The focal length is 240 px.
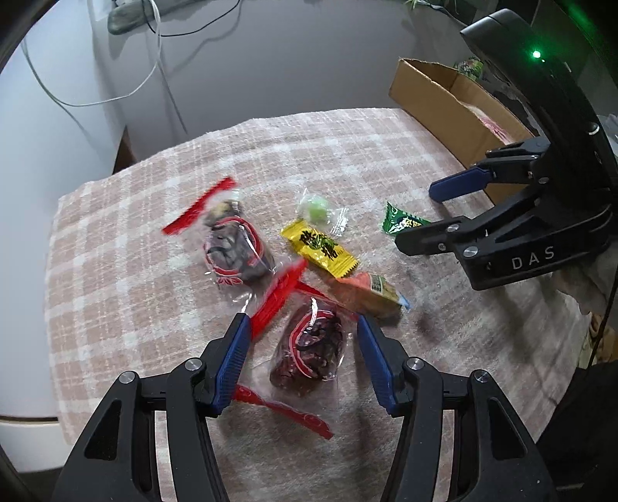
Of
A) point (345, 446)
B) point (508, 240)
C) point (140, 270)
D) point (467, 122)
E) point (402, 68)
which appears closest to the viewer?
point (508, 240)

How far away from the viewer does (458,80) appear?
0.25 metres

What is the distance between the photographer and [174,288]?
13.3 centimetres

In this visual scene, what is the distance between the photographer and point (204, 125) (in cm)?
53.5

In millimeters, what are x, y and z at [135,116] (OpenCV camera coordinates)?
(-428, -355, 406)

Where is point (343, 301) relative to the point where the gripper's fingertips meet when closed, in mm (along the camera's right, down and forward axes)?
(23, -9, 5)

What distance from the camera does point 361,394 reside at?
0.12 meters

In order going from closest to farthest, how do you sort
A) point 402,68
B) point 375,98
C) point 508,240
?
point 508,240 → point 402,68 → point 375,98

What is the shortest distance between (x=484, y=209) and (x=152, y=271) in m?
0.30

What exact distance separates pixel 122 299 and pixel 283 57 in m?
0.62

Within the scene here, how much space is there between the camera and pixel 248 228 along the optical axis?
0.13 m

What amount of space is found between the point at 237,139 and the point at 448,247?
0.618 feet

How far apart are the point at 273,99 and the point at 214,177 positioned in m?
0.53

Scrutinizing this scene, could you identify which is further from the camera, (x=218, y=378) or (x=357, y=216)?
(x=357, y=216)

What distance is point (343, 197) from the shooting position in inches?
6.78

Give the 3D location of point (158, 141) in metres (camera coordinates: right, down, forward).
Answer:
(-0.402, -0.317, 0.509)

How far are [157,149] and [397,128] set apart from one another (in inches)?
24.47

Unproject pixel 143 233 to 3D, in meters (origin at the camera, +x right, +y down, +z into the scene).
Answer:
(-0.120, -0.017, 0.146)

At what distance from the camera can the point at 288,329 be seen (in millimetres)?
110

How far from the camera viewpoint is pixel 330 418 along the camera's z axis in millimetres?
108

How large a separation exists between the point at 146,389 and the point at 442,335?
0.17m

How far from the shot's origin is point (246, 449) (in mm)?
96

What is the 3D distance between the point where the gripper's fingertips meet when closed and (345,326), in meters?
0.02

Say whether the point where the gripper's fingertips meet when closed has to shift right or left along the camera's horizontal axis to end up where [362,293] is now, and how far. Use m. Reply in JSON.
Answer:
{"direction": "right", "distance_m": 0.032}

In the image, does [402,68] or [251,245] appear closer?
[251,245]

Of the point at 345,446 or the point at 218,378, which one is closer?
the point at 218,378

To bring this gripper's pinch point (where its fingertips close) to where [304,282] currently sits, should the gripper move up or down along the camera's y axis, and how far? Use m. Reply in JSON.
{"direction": "up", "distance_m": 0.020}
